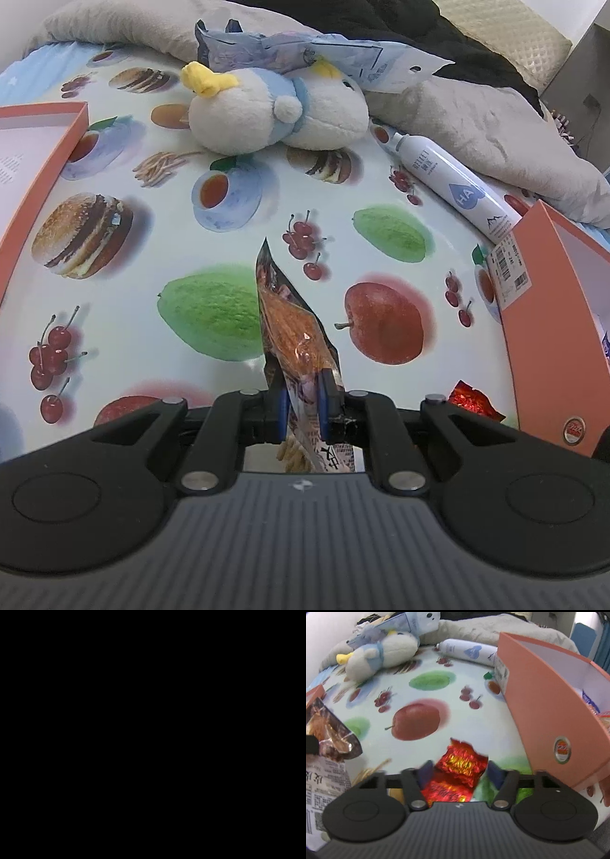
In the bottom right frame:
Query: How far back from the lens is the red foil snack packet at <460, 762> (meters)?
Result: 0.131 meters from the camera.
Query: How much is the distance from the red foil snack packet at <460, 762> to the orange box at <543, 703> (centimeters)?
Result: Approximately 11.0 centimeters.
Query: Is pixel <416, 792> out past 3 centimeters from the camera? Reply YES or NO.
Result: YES.
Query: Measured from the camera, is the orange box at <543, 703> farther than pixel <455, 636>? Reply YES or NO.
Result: NO.
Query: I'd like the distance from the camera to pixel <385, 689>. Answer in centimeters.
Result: About 28.2 centimeters.
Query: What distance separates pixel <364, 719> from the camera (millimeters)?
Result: About 220 millimeters.
